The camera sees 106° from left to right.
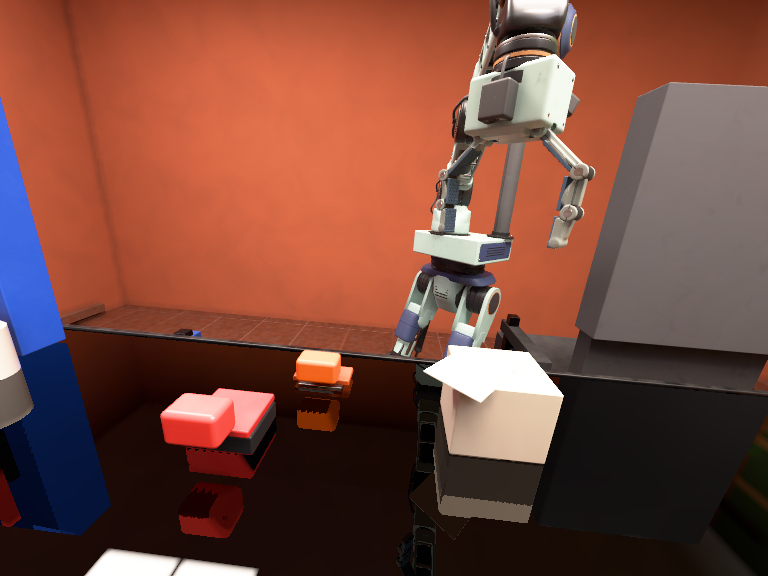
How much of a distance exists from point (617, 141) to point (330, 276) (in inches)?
96.69

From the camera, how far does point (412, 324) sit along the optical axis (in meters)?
1.187

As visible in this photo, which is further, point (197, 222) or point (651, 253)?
point (197, 222)

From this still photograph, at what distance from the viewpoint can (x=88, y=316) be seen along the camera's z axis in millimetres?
2446

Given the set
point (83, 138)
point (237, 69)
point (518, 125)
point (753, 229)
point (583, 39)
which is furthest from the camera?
point (83, 138)

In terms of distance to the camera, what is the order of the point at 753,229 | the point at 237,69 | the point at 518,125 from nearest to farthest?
the point at 518,125
the point at 753,229
the point at 237,69

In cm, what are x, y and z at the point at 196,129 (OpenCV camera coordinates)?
(-150.7, -127.4, 234.4)

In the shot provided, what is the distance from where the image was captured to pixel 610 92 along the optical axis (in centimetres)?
207.5

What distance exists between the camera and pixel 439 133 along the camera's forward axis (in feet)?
7.305

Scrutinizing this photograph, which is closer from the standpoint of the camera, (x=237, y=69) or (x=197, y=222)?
(x=237, y=69)

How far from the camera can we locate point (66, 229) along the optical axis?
2.290m

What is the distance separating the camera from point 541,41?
29.1 cm

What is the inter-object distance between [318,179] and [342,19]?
42.98 inches

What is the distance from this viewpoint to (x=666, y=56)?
199.5 cm

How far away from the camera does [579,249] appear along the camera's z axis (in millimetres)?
2392

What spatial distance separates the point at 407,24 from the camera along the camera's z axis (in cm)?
204.9

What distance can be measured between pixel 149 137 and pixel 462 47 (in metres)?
2.540

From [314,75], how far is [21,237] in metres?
2.197

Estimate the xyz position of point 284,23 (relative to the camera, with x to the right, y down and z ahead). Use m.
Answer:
(-0.716, -1.904, 2.100)

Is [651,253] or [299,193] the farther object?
[299,193]

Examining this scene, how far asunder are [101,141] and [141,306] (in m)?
1.451

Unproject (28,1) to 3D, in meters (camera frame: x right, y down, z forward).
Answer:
(-2.387, -1.924, 1.959)

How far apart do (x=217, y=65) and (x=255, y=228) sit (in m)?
1.219
